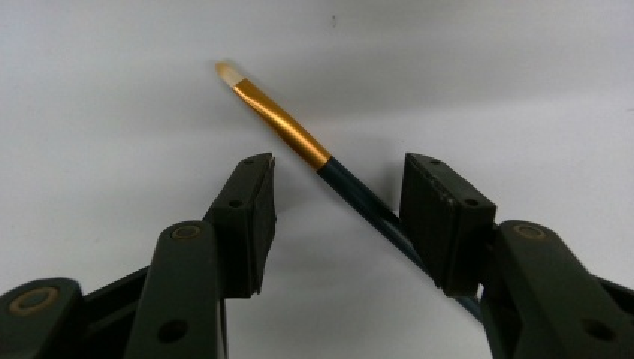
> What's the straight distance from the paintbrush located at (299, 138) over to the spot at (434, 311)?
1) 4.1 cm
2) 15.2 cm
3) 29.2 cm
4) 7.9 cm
4
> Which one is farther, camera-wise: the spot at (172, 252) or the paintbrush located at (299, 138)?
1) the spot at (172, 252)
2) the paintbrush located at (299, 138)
2
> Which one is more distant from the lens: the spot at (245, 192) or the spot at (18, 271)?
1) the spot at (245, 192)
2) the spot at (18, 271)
2
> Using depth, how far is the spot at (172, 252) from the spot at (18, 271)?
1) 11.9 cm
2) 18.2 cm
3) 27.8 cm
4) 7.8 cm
4
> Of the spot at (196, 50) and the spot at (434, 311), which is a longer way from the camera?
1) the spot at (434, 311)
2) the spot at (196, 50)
1
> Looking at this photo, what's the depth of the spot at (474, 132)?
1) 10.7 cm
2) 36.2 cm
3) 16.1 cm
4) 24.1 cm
1
